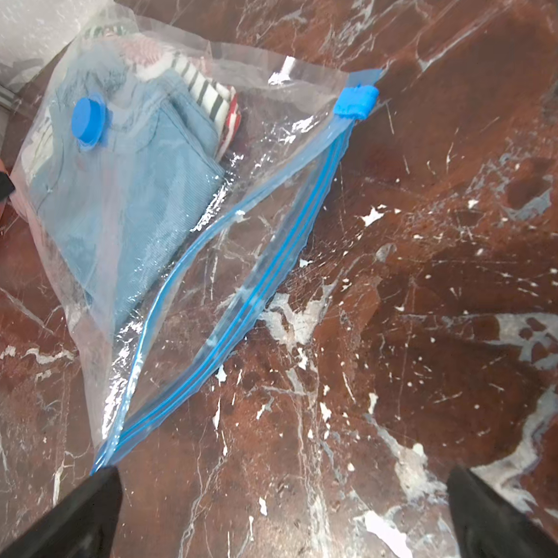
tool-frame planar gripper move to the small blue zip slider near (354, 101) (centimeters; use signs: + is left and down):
(-4.3, -9.5)
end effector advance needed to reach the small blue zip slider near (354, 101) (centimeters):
16.0
